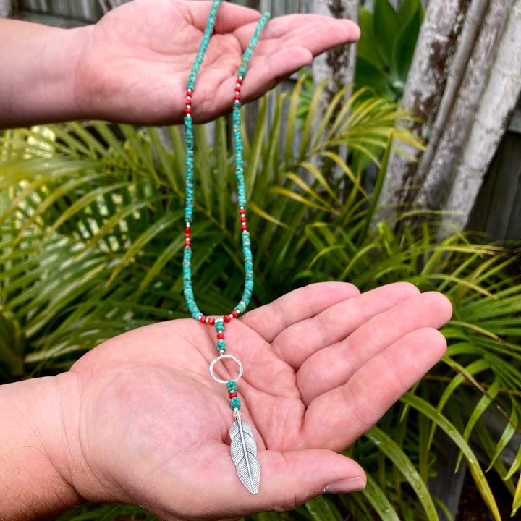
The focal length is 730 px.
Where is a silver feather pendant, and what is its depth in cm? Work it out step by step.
Location: (245, 454)
Opposite edges: (236, 413), (254, 493)
Apparent span = sqrt((254 - 236)**2 + (493 - 413)**2) = 82 px
True span ~ 3.7 cm
Depth = focal length * true span / apparent span = 730 * 3.7 / 82 = 32.9 cm
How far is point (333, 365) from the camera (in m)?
0.378
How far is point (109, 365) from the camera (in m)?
0.376
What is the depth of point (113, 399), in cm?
34.9
